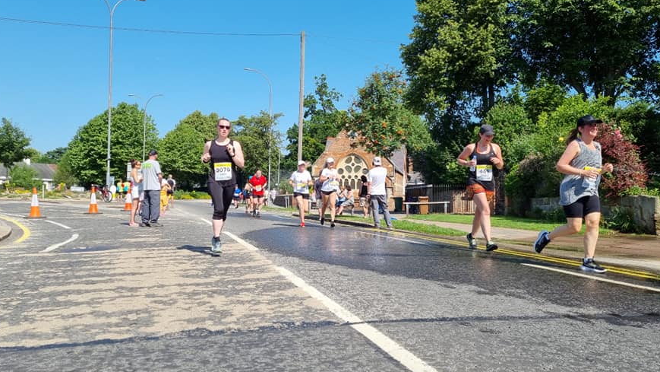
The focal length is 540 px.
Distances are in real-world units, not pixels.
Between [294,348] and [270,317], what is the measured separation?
77 centimetres

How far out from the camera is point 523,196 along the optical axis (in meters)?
21.5

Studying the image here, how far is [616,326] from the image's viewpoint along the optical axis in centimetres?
377

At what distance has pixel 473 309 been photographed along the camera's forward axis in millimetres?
4268

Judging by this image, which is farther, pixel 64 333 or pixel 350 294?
pixel 350 294

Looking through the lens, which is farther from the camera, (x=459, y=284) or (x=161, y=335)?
(x=459, y=284)

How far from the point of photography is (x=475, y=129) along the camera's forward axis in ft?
100

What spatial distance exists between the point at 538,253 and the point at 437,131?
2914cm

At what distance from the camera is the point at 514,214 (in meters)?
22.1

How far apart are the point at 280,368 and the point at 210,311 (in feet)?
4.84

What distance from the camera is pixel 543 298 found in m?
4.71

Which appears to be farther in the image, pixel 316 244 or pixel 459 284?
pixel 316 244

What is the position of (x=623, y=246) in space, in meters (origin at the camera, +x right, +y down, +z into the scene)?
(5.39, 1.11, 9.89)

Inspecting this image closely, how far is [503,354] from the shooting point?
3107 millimetres

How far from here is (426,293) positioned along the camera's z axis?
491 centimetres

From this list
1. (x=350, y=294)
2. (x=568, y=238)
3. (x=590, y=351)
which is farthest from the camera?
(x=568, y=238)

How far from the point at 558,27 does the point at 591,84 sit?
4.95 m

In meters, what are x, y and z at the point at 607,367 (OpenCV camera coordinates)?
(1.51, 0.98, 2.93)

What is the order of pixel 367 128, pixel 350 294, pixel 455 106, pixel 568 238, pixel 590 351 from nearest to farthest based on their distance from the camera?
pixel 590 351, pixel 350 294, pixel 568 238, pixel 367 128, pixel 455 106

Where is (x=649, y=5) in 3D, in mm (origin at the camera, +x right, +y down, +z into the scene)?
(16832, -9477, 28290)

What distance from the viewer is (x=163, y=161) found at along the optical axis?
73.6 metres

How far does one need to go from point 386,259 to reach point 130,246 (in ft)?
14.2

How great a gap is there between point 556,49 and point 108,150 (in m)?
27.8
